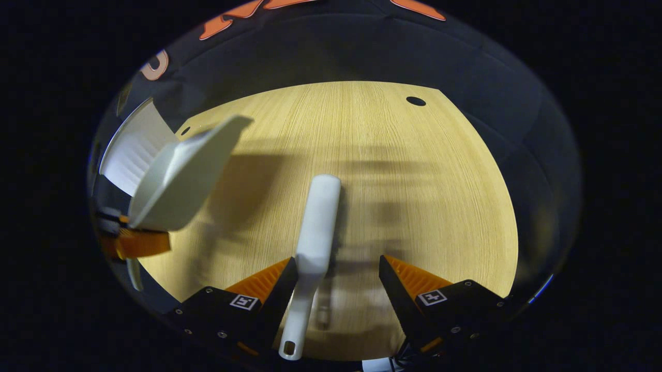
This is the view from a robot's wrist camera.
[request] Depth order question: does point x=357, y=164 come after point x=355, y=119 going away from the camera?
Options: Yes | No
[reply] No
[request] Depth order question: does point x=356, y=298 come after point x=214, y=205 going away from the camera?
Options: Yes | No
[reply] No
[request] Depth order question: does point x=260, y=109 come after point x=381, y=244 going away from the camera?
Options: Yes | No
[reply] Yes
[request] So how far is point x=260, y=109 from point x=381, y=244?
Options: 4 inches | 16 inches | 11 inches | 7 inches
[reply] 16 inches
